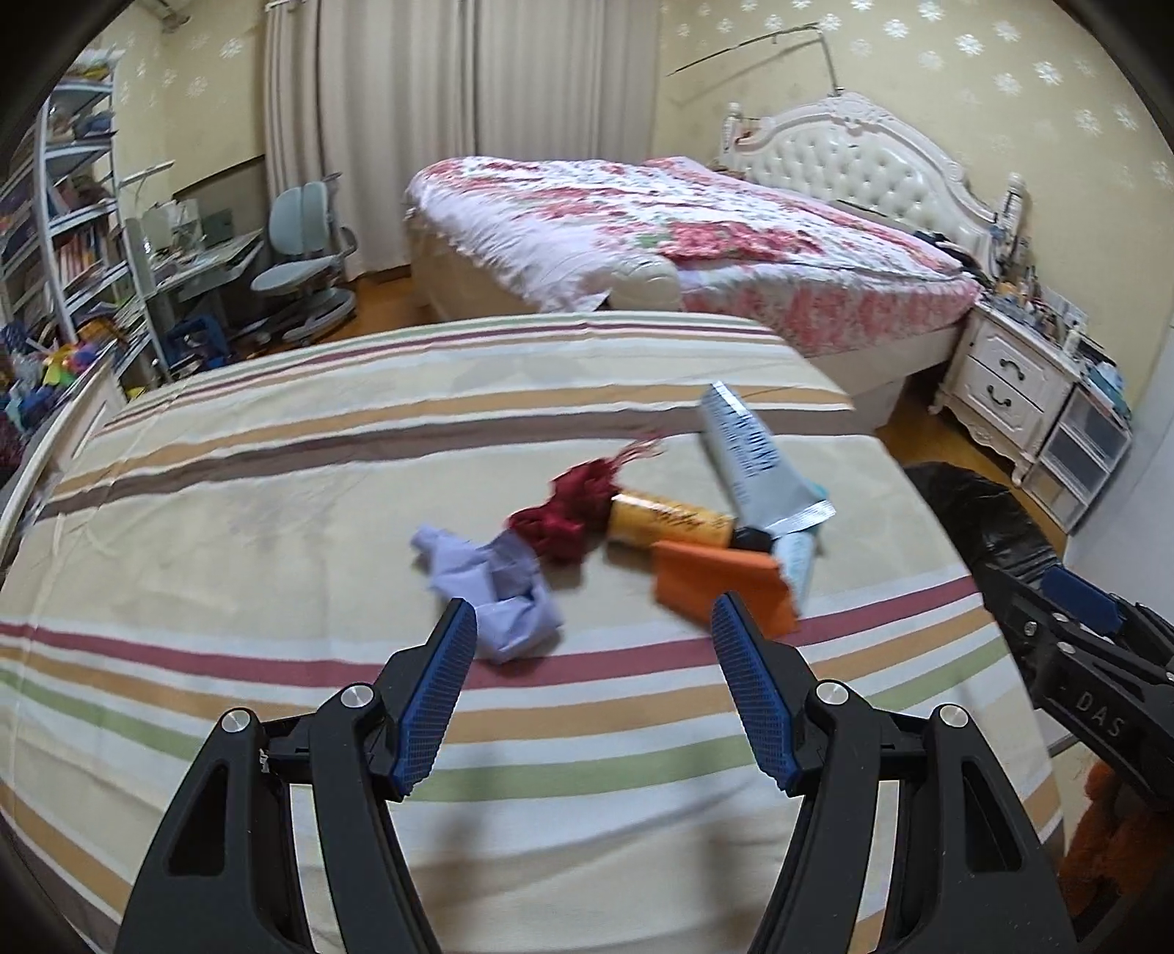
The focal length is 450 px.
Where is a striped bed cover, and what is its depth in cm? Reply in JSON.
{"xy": [221, 529], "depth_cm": 18.9}
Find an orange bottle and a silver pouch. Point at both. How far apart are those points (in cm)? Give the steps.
Orange bottle: at (672, 519), depth ≈ 17.8 cm
Silver pouch: at (756, 459), depth ≈ 20.6 cm
Gap in the image plane ≈ 5.4 cm
Depth gap = 20.6 - 17.8 = 2.8 cm
Straight-line distance = √(gap in the image plane² + depth gap²) = √(5.4² + 2.8²) = 6.1 cm
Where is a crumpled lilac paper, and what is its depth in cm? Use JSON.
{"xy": [500, 595], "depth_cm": 15.8}
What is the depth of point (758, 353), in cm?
34.5
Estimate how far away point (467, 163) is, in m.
1.432
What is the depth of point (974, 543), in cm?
35.7
